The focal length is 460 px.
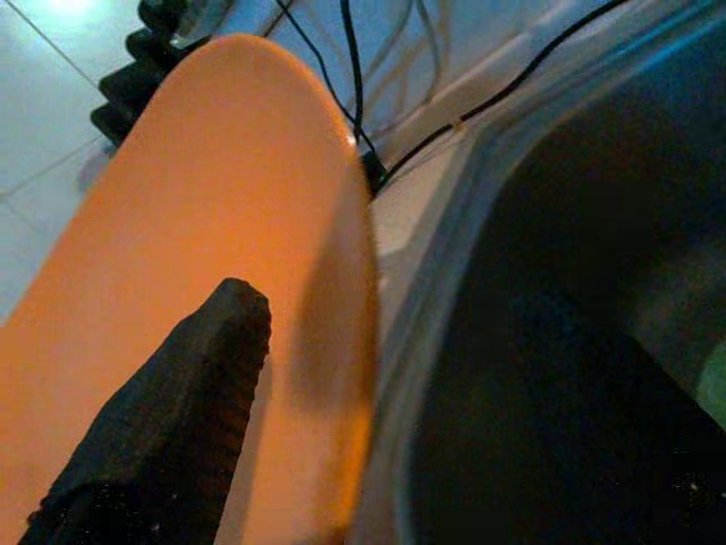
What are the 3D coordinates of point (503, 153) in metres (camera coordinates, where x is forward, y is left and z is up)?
(0.324, -0.102, 0.081)

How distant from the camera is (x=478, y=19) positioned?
0.384 meters

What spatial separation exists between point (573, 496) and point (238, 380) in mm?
56

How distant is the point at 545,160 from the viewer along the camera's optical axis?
30.4cm

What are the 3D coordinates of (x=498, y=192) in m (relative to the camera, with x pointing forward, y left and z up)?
(0.295, -0.090, 0.049)

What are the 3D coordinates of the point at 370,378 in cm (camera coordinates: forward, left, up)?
(8.9, -0.2, -2.2)

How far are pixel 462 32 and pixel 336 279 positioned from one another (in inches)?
14.53

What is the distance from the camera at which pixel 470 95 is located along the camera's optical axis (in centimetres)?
41.6

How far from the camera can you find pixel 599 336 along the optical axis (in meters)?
0.079

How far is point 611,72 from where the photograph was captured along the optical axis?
0.291 meters

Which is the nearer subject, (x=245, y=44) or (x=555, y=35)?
(x=245, y=44)

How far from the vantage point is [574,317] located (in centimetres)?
8.3

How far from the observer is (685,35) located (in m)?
0.261

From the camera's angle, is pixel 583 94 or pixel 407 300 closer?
pixel 407 300

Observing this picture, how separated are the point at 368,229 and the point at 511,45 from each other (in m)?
0.362

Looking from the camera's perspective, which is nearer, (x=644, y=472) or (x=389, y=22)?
(x=644, y=472)

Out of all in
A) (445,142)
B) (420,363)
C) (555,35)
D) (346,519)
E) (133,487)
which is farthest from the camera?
(445,142)

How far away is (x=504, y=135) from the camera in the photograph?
1.115 feet

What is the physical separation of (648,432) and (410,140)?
43.2cm

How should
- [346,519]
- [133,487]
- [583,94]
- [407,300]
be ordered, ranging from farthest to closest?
[583,94] > [407,300] > [346,519] > [133,487]

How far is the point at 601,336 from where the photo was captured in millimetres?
79

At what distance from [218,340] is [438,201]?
0.286 meters

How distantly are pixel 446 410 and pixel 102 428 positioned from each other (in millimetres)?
162
